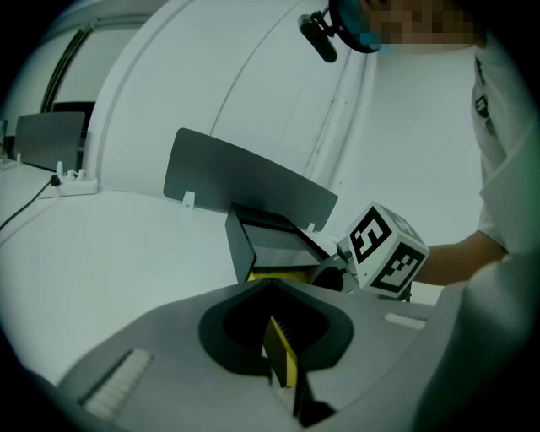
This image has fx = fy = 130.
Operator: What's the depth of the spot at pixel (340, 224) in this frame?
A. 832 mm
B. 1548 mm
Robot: A
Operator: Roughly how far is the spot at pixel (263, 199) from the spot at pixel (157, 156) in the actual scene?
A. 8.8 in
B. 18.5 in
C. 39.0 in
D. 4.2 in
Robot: B
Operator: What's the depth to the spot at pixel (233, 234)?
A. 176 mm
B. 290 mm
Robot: B
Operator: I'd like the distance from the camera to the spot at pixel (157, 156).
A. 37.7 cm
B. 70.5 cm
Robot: A
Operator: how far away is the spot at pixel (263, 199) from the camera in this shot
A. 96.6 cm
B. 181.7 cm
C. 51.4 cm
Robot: C
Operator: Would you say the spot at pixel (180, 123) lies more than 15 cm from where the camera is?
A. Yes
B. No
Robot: A
